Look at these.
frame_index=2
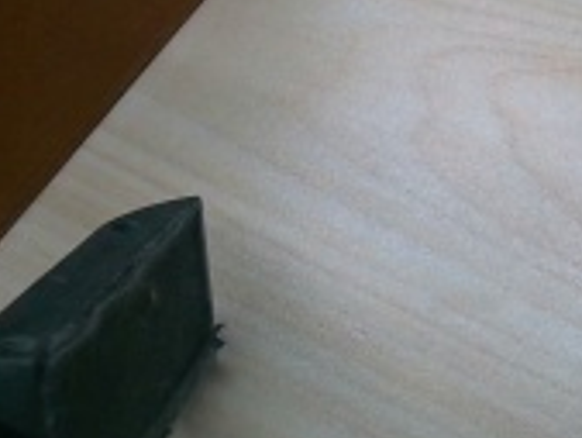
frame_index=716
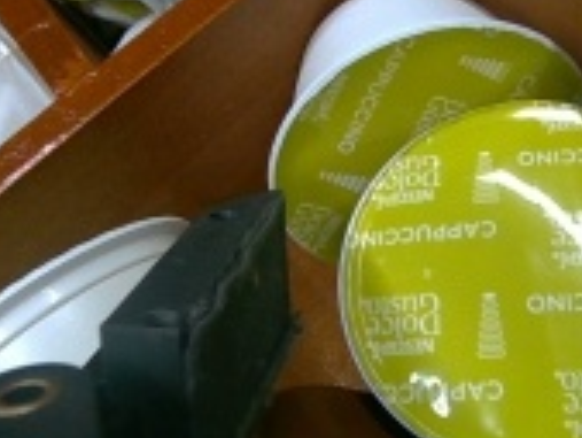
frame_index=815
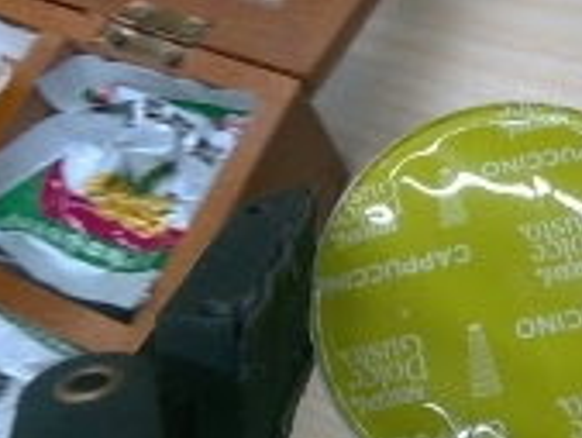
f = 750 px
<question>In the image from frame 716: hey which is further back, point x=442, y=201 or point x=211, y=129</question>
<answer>point x=211, y=129</answer>
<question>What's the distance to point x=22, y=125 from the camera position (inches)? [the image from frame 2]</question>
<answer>4.5</answer>
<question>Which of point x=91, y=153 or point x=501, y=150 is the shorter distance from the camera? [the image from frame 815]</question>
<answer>point x=501, y=150</answer>
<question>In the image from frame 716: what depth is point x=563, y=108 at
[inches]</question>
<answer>4.0</answer>
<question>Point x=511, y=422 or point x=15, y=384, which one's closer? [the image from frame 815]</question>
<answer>point x=511, y=422</answer>
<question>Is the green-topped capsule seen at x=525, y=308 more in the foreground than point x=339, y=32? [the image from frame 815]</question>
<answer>Yes</answer>
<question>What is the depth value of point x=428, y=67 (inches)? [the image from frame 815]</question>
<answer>8.8</answer>
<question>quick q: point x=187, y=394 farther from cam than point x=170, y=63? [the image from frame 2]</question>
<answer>No</answer>
